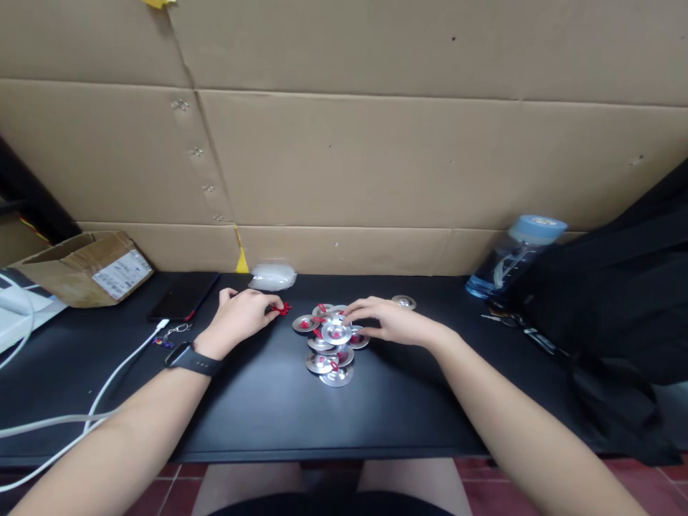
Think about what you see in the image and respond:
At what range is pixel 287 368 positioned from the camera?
34.9 cm

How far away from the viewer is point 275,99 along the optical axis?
299 mm

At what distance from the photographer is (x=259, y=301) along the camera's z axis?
14.36 inches

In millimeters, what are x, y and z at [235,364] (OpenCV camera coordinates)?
(-173, 224, 351)

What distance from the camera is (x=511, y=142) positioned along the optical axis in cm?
38.1

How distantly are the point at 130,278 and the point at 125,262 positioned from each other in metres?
0.045

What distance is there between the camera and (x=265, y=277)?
1.694 ft

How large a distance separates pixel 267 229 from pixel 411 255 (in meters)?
0.339

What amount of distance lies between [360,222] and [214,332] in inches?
14.27

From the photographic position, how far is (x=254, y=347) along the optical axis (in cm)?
38.0

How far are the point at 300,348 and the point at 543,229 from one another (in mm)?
503

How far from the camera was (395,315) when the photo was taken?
1.126 ft

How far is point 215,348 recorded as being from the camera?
0.292 m

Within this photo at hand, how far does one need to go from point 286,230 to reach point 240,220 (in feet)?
0.315

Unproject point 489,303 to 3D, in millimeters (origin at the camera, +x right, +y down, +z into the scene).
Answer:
(314, 128, 511)

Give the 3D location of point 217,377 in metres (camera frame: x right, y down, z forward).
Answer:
(-0.192, 0.239, 0.331)

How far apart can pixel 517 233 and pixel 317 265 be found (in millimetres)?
409

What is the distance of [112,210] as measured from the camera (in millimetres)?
382
